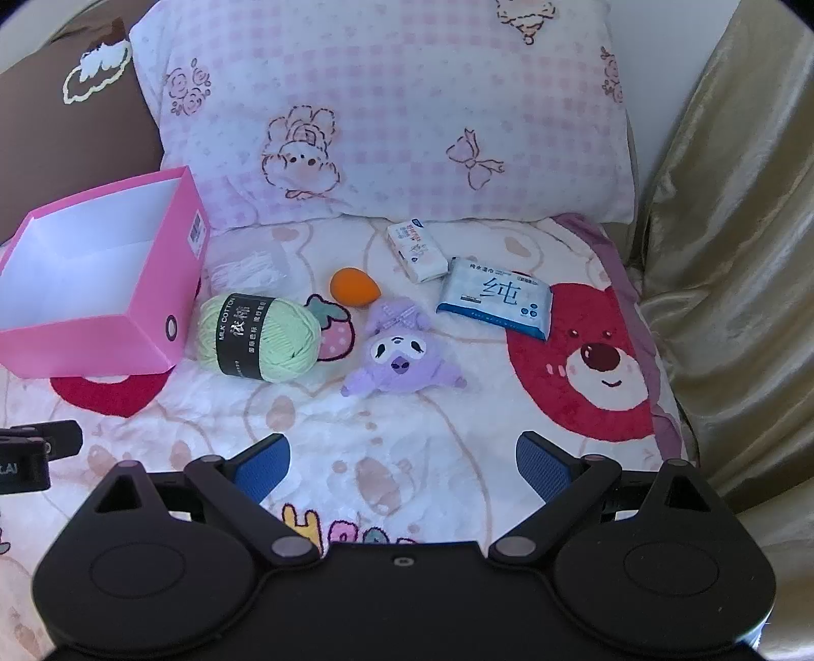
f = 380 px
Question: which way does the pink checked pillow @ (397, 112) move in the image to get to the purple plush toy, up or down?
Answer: Down.

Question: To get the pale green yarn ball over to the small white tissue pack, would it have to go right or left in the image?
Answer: Right.

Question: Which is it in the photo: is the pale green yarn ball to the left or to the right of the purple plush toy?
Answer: Left.

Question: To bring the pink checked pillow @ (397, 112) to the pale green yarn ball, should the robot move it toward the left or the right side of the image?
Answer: Left.

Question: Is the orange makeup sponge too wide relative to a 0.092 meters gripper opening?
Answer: No.

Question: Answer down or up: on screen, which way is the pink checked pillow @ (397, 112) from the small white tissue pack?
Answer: Up.

